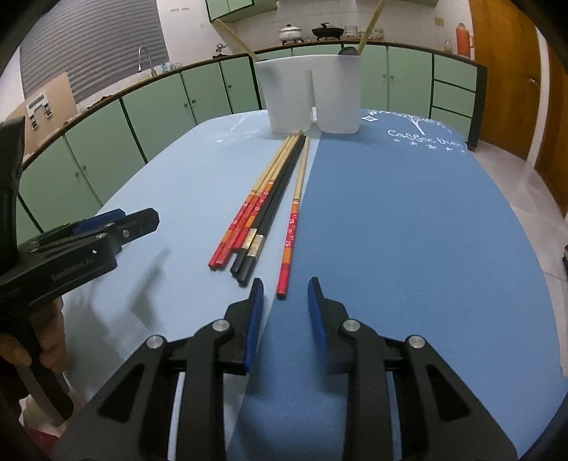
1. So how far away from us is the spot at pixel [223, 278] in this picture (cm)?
14.4
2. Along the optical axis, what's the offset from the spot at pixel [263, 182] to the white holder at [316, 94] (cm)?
5.1
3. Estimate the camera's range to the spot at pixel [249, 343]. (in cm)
7.0
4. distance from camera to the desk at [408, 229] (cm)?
15.1
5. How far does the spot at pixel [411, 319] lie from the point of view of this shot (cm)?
10.3
